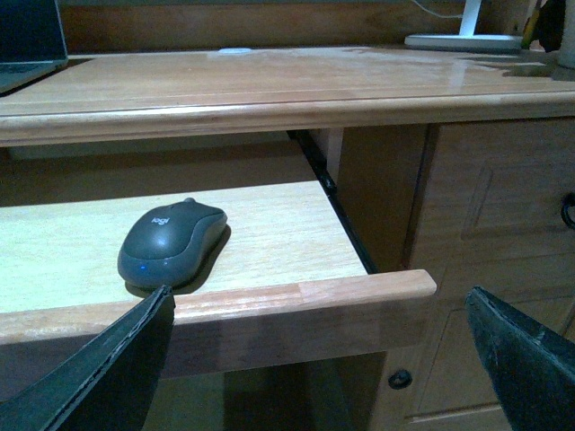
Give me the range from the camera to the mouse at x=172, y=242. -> 0.217 meters
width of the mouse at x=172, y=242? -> 0.052 meters
